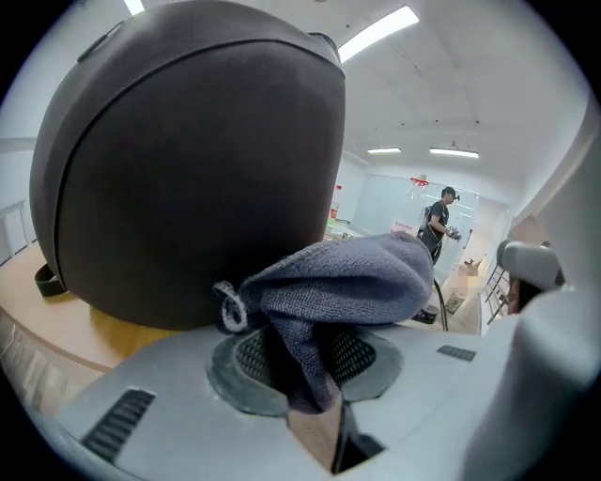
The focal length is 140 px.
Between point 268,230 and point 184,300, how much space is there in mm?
70

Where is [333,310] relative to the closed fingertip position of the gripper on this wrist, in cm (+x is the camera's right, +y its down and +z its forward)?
(1.0, -1.4, -3.6)

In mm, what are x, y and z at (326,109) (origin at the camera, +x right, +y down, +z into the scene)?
(16, -85, 73)

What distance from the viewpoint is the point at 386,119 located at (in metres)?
2.986

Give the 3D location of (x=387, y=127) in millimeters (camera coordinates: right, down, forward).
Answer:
(2637, -3484, 3298)

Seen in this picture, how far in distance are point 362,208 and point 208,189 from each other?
238.89 inches

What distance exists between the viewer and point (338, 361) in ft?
0.271

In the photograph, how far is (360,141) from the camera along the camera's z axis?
4.393 meters

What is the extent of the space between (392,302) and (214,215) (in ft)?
0.377

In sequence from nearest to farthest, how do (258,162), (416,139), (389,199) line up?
1. (258,162)
2. (416,139)
3. (389,199)

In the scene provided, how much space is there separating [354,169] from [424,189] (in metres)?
5.610

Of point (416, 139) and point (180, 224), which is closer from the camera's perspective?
point (180, 224)

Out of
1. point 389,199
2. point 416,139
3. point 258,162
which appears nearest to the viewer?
point 258,162

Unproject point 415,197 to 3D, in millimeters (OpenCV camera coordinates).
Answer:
(370, -138, 380)

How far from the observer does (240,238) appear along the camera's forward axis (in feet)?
0.253

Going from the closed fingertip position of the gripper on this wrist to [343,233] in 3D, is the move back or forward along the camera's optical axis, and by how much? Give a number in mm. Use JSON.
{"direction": "forward", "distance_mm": 426}

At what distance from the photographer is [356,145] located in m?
4.439

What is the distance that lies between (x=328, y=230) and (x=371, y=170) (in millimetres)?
5910

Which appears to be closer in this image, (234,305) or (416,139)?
(234,305)

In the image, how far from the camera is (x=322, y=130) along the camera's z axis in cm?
7.8

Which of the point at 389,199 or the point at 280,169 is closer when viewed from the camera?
the point at 280,169

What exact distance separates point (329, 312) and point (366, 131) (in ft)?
19.169

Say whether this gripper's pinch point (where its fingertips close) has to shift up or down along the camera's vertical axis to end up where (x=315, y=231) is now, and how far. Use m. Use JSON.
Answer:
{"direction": "up", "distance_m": 0.060}

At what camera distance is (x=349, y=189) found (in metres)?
5.355

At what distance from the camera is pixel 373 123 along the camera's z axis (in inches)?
133.90

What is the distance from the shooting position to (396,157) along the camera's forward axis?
4.179 metres

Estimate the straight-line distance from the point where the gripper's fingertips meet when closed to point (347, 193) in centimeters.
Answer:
594.6
